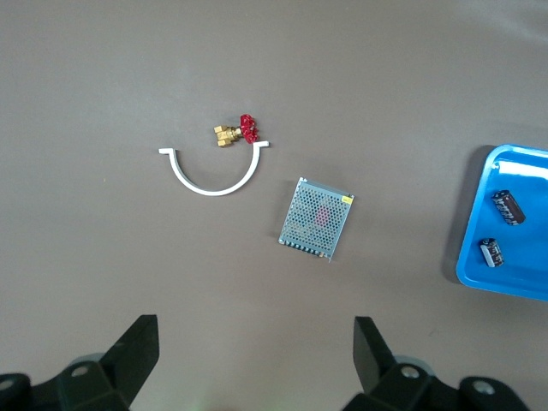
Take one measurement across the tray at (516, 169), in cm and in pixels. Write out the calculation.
True span ≈ 26.7 cm
Edge pixels: (502, 145), (502, 292)
Apparent span = 292 - 145 = 147 px
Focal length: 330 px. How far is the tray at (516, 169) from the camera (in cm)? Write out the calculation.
Distance from the camera = focal length * true span / apparent span = 330 * 26.7 / 147 = 59.9 cm
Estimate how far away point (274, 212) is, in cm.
62.9
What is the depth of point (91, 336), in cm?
67.7
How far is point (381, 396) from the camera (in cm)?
8.8
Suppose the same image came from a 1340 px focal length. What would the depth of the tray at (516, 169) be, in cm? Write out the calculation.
Distance from the camera = focal length * true span / apparent span = 1340 * 26.7 / 147 = 243.4 cm
